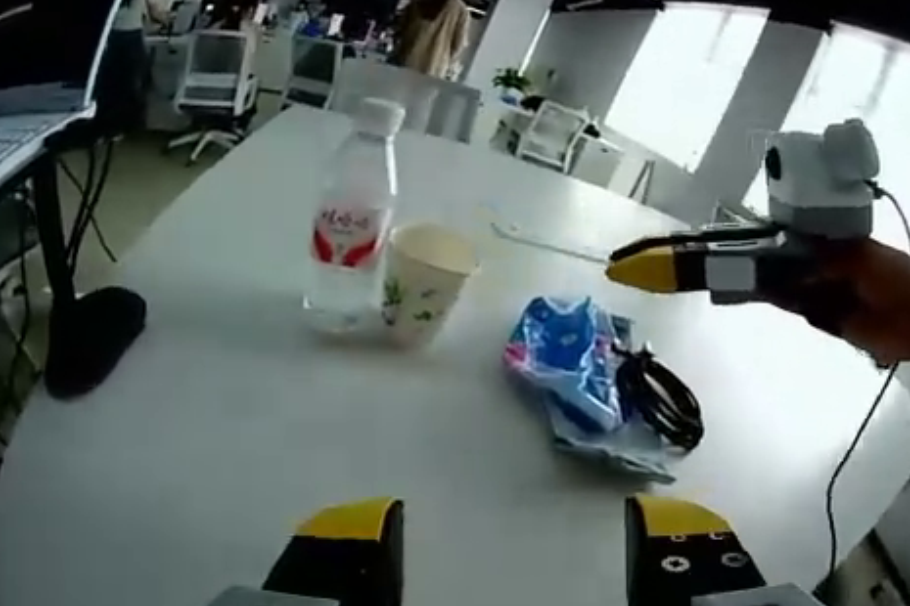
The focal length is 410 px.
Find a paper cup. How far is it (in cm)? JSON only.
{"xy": [425, 278], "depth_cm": 28.3}
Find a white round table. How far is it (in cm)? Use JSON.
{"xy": [190, 462], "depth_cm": 16.7}
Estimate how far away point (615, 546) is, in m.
0.239
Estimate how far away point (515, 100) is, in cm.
329.2
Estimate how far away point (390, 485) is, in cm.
21.9
